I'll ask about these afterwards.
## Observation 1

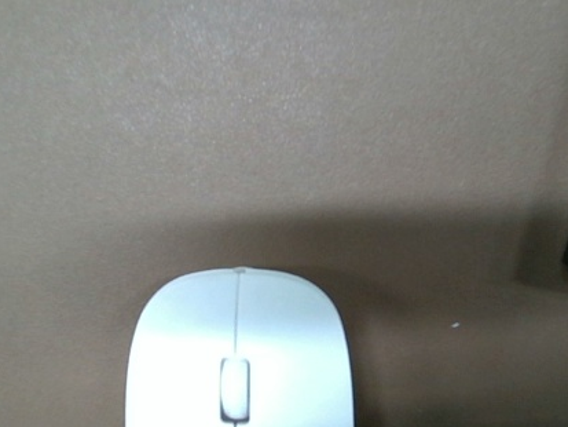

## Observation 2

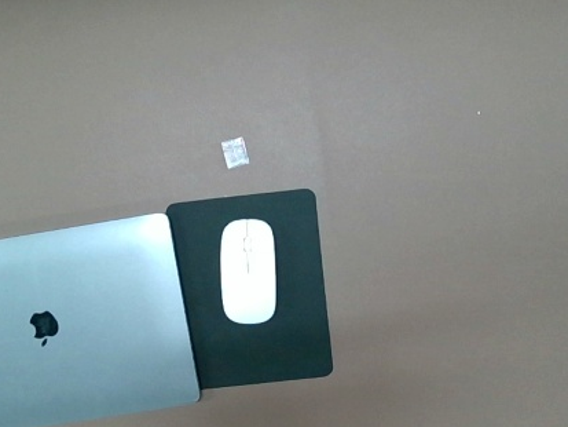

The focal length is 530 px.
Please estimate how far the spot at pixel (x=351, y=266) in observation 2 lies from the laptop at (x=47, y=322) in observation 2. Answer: 33.6 cm
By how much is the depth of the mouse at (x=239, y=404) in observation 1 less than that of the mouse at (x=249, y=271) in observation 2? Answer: 44.4 cm
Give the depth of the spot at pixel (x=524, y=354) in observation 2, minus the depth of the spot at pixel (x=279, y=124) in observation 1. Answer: 44.3 cm
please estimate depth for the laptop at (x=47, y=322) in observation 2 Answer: 56.5 cm
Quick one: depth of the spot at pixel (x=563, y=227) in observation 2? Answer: 58.5 cm
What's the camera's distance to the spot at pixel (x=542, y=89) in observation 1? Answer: 13.5 cm
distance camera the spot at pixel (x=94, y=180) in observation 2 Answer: 58.0 cm
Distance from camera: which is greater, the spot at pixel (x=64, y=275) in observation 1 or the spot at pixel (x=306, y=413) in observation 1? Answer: The spot at pixel (x=64, y=275) in observation 1
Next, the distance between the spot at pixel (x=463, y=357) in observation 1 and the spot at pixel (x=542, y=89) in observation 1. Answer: 7.2 cm
